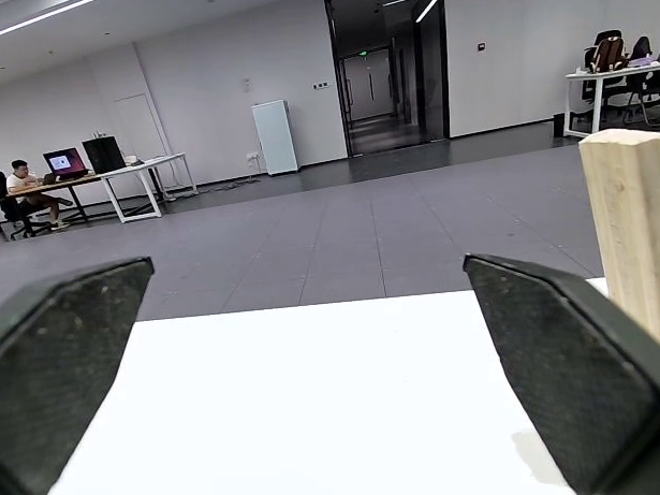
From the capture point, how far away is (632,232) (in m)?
0.19

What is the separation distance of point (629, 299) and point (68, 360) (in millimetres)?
290

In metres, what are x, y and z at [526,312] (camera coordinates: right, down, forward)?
(0.043, 0.014, 0.071)

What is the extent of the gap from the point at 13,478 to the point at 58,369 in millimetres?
19

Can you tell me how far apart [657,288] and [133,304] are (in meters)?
0.27

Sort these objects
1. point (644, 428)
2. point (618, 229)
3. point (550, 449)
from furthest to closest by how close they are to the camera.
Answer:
point (618, 229) → point (550, 449) → point (644, 428)

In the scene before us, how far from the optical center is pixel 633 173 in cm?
18.1

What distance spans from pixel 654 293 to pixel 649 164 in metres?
0.08

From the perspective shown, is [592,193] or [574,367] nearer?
[574,367]

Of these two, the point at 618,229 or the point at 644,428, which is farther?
the point at 618,229

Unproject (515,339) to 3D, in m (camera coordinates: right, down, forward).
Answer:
(0.044, 0.022, 0.076)

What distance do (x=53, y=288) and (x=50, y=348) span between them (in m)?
0.01

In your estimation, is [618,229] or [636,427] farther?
[618,229]

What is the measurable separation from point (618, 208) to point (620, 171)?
2.3 centimetres

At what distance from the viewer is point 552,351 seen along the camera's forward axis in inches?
2.54

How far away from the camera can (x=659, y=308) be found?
194mm

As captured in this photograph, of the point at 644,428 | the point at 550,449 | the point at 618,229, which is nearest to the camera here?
the point at 644,428

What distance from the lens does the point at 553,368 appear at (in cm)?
6.4

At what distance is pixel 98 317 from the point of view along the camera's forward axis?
0.248 feet

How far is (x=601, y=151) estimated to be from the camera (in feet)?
0.65

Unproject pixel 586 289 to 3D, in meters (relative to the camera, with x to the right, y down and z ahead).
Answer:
(0.049, 0.008, 0.063)

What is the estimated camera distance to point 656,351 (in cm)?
4.9

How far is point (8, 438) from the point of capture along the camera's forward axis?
0.161 feet
